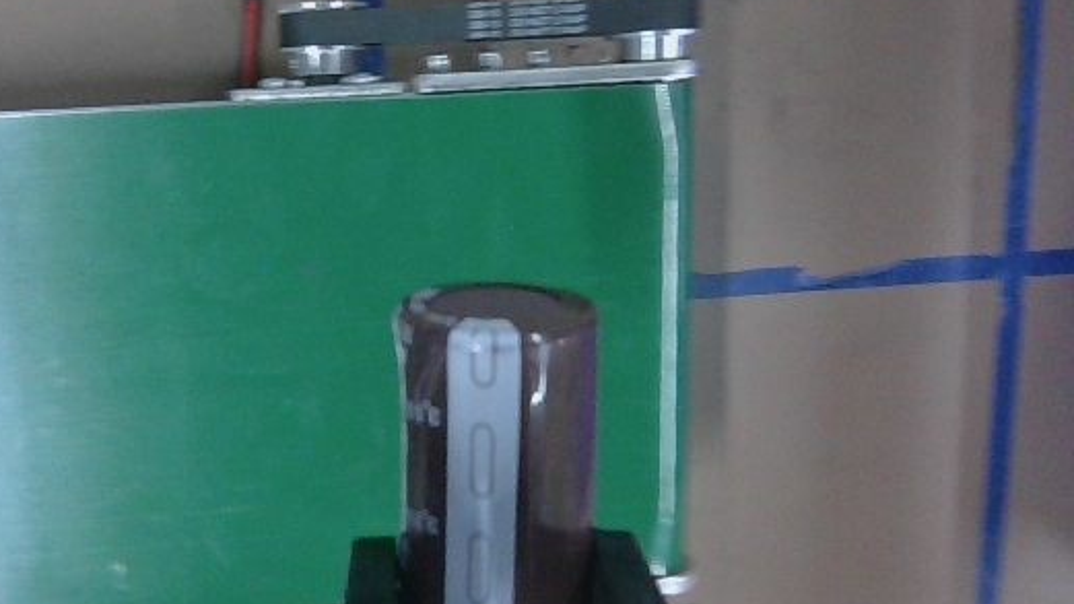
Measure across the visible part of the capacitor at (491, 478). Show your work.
True size: about 2.8 cm
Edge pixels: (405, 478), (592, 478)
Size in pixels = 592 - 405 = 187 px
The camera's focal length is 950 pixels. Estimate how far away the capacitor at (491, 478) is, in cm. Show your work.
Depth = focal length * true size / size in pixels = 950 * 2.8 / 187 = 14.2 cm
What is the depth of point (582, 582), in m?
0.139
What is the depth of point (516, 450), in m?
0.133
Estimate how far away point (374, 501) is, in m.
0.280
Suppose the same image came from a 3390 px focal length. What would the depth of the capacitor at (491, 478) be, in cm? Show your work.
Depth = focal length * true size / size in pixels = 3390 * 2.8 / 187 = 50.8 cm
